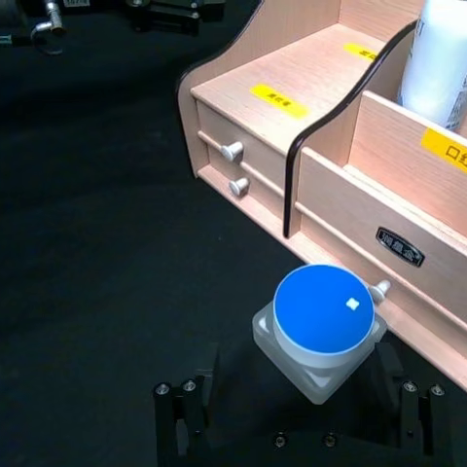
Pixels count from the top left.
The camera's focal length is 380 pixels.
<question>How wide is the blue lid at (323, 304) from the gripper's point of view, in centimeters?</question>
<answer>5.2 cm</answer>
